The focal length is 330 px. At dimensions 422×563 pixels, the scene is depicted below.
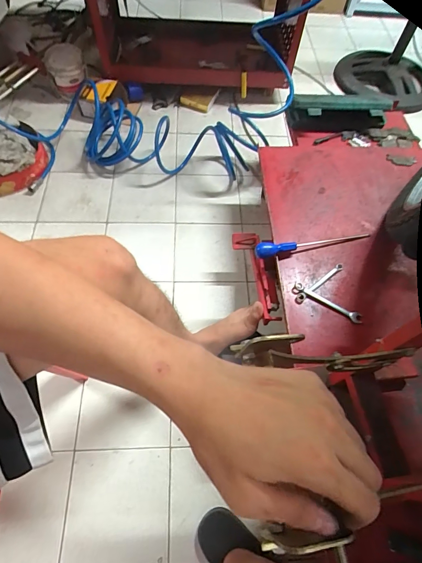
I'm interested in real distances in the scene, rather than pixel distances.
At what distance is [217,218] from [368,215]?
0.411 m

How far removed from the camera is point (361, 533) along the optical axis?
1.648ft

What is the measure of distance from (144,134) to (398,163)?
2.489 feet

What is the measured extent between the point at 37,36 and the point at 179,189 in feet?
2.900

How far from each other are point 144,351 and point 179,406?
43mm

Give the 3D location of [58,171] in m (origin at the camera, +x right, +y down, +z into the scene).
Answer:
(-0.478, -0.346, 1.048)

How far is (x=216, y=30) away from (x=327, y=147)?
70.1 cm

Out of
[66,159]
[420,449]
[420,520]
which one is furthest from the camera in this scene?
[66,159]

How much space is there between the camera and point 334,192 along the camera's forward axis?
798 millimetres

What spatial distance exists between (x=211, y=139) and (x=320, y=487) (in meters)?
1.114

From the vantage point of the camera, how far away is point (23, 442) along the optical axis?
354 millimetres

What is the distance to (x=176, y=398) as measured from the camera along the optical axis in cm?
21.8

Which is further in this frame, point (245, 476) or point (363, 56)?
point (363, 56)

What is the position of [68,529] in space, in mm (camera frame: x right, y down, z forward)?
(-270, 472, 635)

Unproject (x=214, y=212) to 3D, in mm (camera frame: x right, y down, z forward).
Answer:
(10, -207, 1001)

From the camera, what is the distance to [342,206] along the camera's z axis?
2.565 feet

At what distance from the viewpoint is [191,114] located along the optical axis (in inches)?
46.19

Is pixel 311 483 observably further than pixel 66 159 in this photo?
No

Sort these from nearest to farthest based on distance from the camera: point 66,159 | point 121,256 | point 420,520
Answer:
point 121,256
point 420,520
point 66,159

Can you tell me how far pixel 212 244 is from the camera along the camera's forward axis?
3.120ft

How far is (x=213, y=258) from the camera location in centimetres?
93.2

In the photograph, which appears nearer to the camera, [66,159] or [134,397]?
[134,397]

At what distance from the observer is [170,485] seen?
0.679 m
